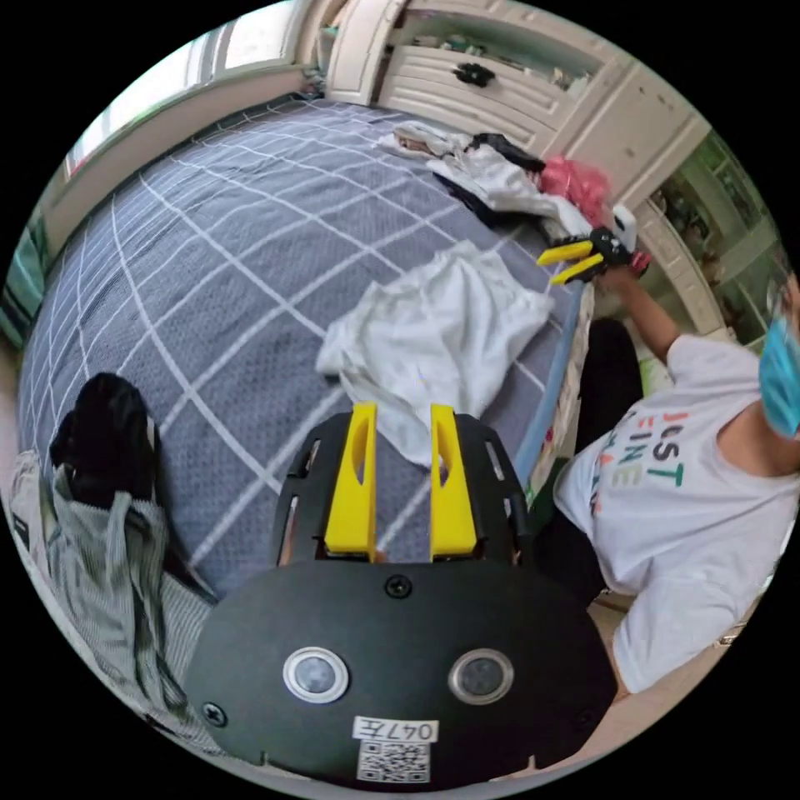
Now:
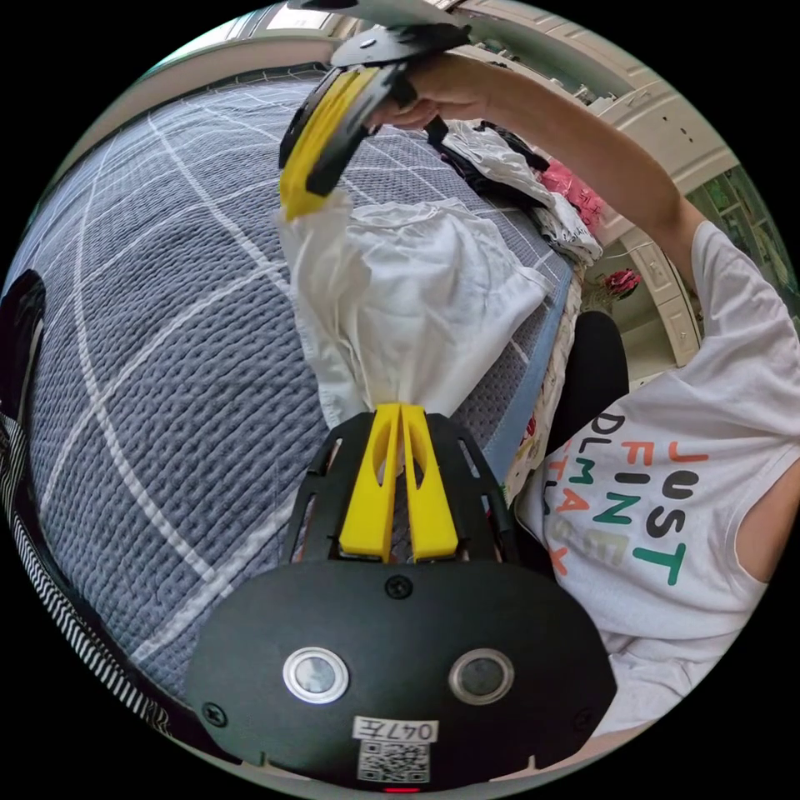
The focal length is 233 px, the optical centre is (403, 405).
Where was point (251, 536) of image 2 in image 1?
[389, 529]
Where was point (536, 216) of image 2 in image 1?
[543, 228]
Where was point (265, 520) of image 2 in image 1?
[397, 519]
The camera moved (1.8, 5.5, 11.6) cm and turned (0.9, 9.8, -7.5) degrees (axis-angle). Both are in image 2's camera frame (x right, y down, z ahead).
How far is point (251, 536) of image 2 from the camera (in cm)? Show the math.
Same point in image 1: (389, 529)
Lens distortion: too large to triangulate
Depth by eye ~ 10.7 cm
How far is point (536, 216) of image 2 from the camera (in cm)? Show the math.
Same point in image 1: (543, 228)
Lens distortion: too large to triangulate
Depth by eye ~ 44.4 cm
